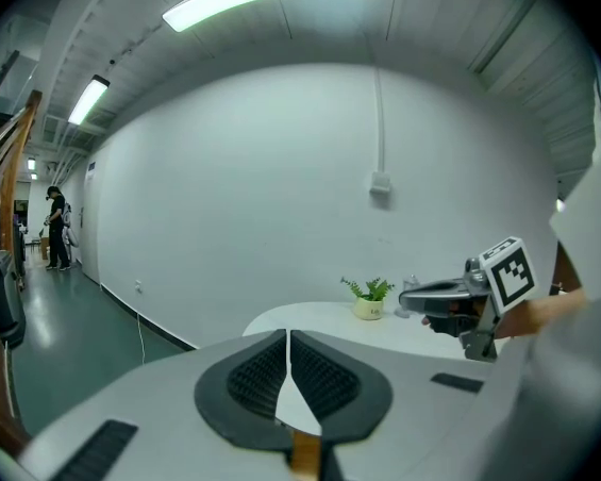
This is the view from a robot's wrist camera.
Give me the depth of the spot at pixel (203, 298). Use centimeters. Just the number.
90.9
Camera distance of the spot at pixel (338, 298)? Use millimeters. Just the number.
773
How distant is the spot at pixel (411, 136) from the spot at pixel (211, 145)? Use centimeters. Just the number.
119.1
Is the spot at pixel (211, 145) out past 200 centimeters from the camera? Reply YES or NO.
NO
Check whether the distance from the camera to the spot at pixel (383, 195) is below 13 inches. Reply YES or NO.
NO
